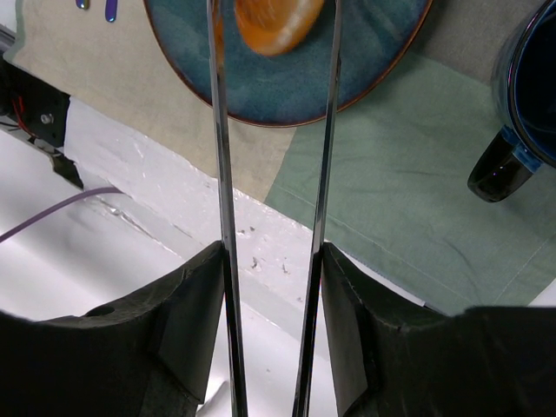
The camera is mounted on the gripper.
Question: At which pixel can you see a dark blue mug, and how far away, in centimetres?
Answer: [530, 95], 20.7 cm

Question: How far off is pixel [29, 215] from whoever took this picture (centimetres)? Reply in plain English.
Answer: Seen from the camera, pixel [29, 215] lies at a depth of 50.4 cm.

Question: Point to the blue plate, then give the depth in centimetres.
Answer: [347, 69], 22.9 cm

